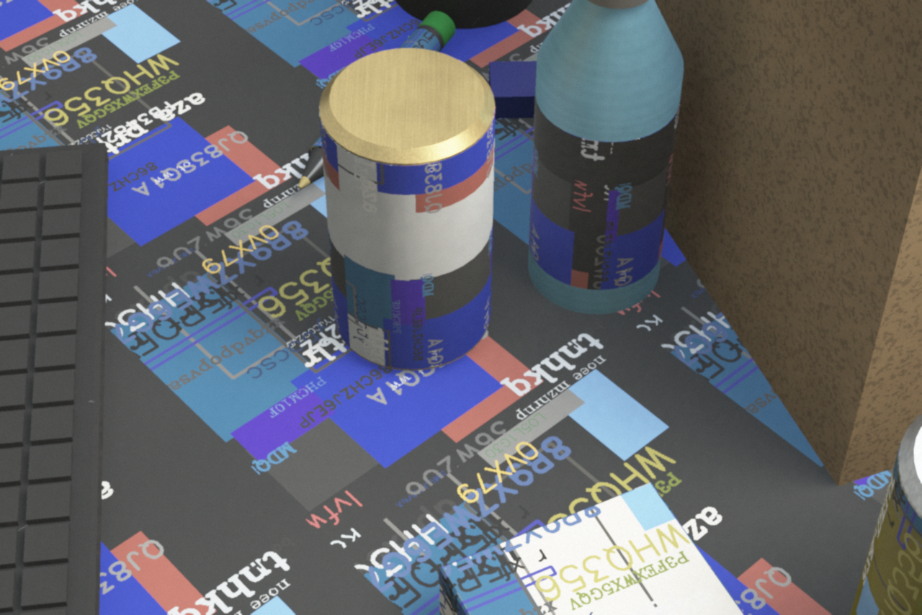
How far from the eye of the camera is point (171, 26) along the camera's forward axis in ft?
2.88

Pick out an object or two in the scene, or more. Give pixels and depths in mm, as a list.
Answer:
- can (409, 206): 649 mm

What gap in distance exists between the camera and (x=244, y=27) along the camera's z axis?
879 mm

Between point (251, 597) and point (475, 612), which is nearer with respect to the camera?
point (475, 612)

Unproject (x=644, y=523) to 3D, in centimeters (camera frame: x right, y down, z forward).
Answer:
(6.6, 7.8, 63.1)

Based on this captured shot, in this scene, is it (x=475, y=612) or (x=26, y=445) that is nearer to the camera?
(x=475, y=612)

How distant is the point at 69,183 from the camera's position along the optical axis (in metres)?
0.78

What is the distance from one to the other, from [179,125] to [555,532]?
0.31m

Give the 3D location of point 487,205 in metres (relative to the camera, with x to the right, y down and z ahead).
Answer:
(0.010, -0.040, 0.677)

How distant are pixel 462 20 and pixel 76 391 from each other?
295 mm

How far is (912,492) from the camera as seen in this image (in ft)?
1.74

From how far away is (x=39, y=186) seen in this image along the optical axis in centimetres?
77.7

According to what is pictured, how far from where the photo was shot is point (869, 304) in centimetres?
61.7

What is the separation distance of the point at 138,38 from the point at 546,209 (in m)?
0.27

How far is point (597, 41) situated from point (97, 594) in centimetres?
27.5

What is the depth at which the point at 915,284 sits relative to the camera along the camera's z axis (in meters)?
0.60

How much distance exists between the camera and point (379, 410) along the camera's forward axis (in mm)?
707

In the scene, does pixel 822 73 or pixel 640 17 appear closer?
pixel 822 73
